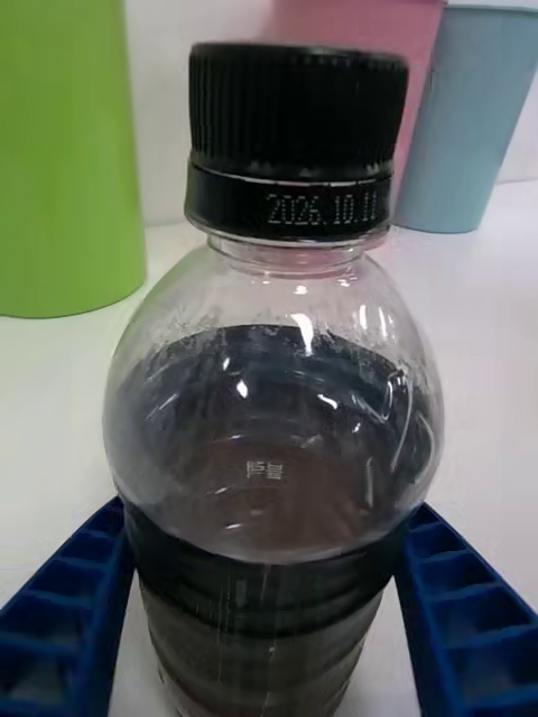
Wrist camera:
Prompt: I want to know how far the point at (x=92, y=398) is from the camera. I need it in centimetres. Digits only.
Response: 26.3

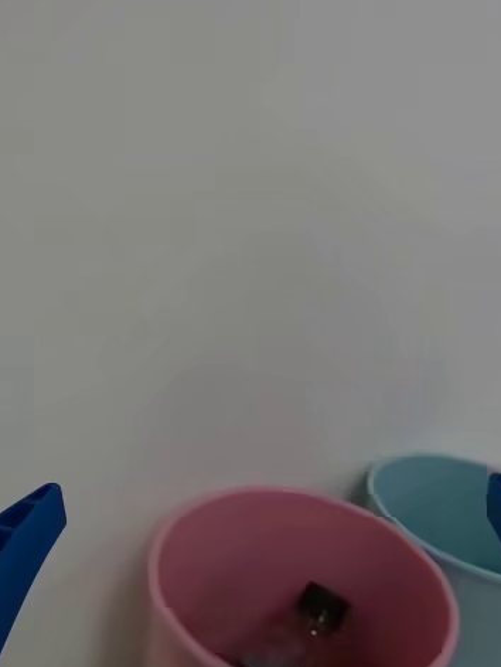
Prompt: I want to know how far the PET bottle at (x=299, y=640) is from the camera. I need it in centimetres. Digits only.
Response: 37.6

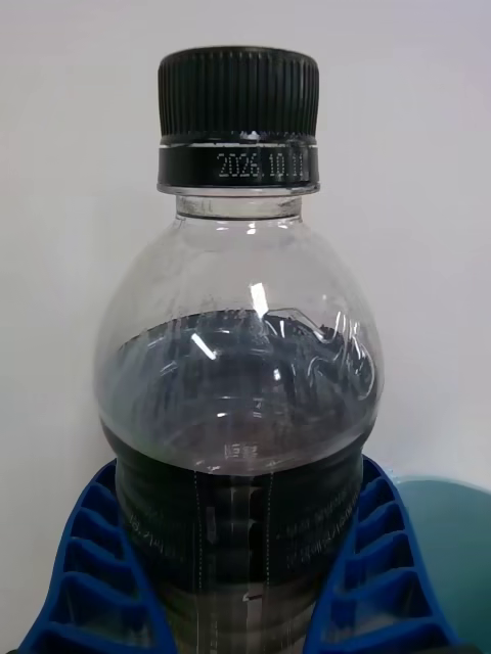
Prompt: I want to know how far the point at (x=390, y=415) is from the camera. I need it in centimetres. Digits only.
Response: 28.4

